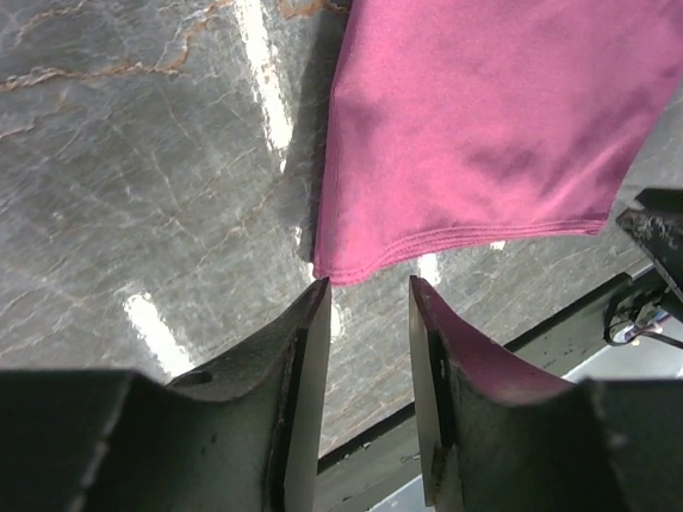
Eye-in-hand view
Q1. Looking at the gripper, is the cloth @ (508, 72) off to its left or its right?
A1. Right

Q2. Estimate how much forward motion is left before the fingertips draw even with the cloth.
A2. Approx. 11.4 centimeters

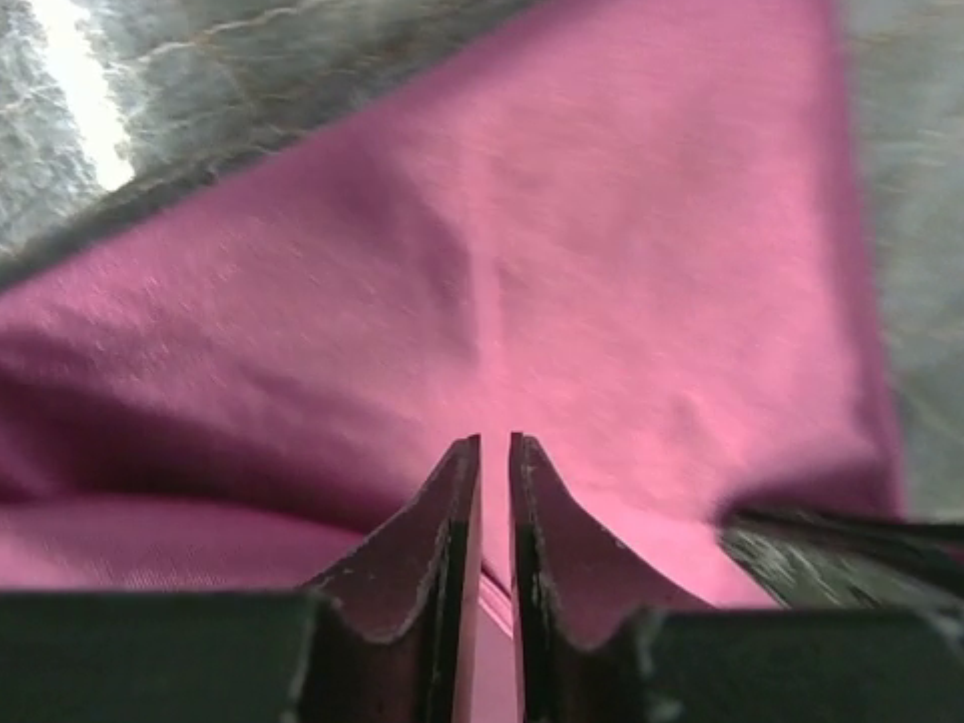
Q3. Looking at the gripper, is the cloth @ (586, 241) off to its left or its right?
A3. Right

Q4. Estimate how much forward motion is left before the fingertips draw even with the cloth.
A4. Approx. 3.6 centimeters

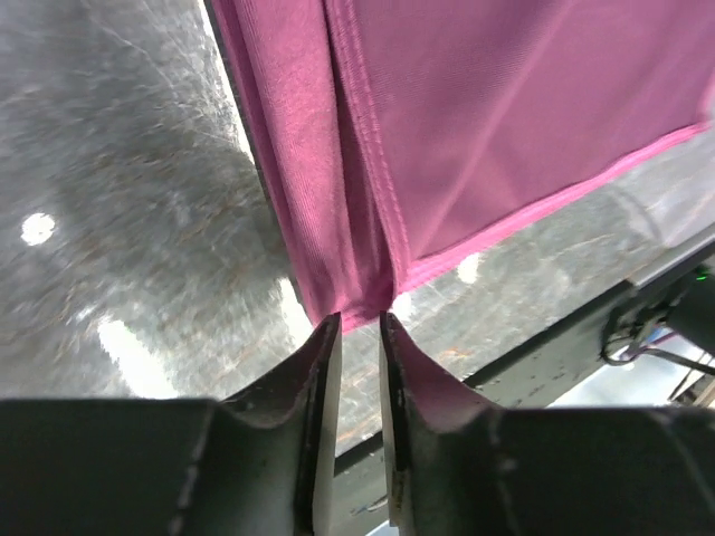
Q5. Looking at the gripper, is the cloth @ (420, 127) off to its left or its right?
A5. Right

Q6. Estimate how much forward motion is left before the fingertips draw even with the cloth.
A6. Approx. 4.3 centimeters

